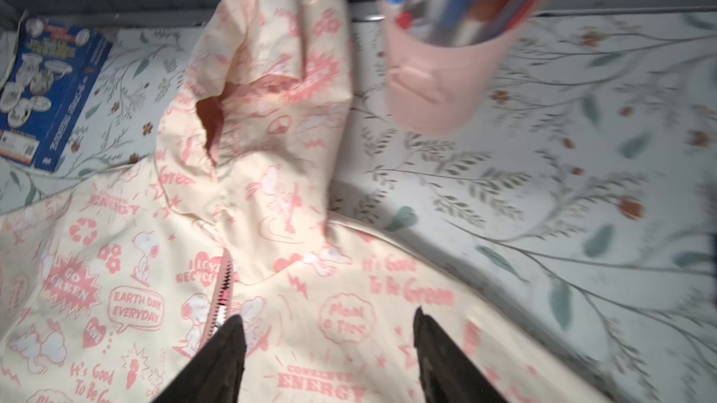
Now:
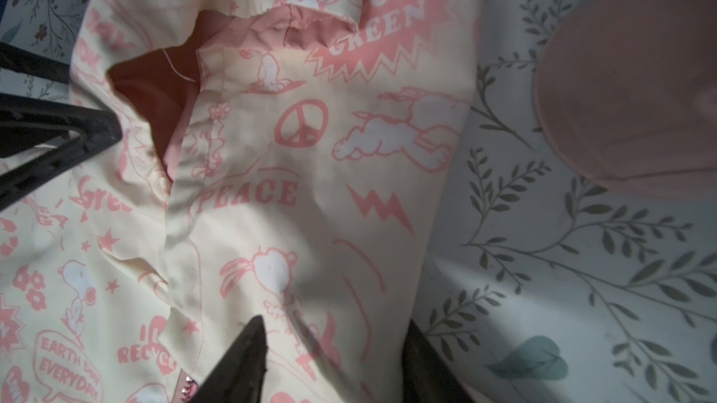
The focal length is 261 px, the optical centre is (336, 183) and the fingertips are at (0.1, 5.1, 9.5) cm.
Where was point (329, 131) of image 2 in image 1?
[292, 125]
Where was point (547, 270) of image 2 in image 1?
[402, 175]
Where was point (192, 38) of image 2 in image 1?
[222, 93]
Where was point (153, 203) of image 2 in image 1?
[203, 174]
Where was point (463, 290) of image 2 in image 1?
[367, 194]
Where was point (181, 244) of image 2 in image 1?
[226, 178]
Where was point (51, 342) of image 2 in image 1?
[121, 294]
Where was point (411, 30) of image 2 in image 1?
[324, 79]
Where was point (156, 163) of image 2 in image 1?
[205, 152]
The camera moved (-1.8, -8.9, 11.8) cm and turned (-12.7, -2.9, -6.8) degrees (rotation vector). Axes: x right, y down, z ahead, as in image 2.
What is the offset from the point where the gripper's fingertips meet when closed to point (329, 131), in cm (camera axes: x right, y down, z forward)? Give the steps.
In image 1: (292, 125)
Lens distortion: small, but non-square pixels can throw off triangulation
Depth ≈ 10.8 cm
Right of the camera ≈ -0.3 cm
Down from the camera ≈ -2.0 cm
From the fingertips = (right, down, depth) - fingertips = (-0.3, -2.0, 10.8) - (0.1, 5.1, 9.5) = (-0.4, -7.1, 1.3) cm
Between the fingers? no
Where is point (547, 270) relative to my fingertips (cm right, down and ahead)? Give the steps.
In image 1: (402, 175)
Lens distortion: small
Corrected for the turn = (402, 175) rotated by (12.7, 2.9, 6.8) degrees = (422, 124)
Shift in y = 124 - 270 = -146 px
Pixels from centre = 124 - 183 = -59 px
Depth = (focal length * move down - pixels from centre * move ahead) / shift = (261 * (-8.9) - (-59) * 11.8) / (-146) = (-2322.9 - (-696.2)) / (-146) = -1626.7 / (-146) = 11.1 cm
Right of the camera ≈ 9.0 cm
Down from the camera ≈ 3.4 cm
From the fingertips = (right, down, depth) - fingertips = (9.0, 3.4, 11.1) - (0.1, 5.1, 9.5) = (8.9, -1.7, 1.6) cm
Between the fingers? no
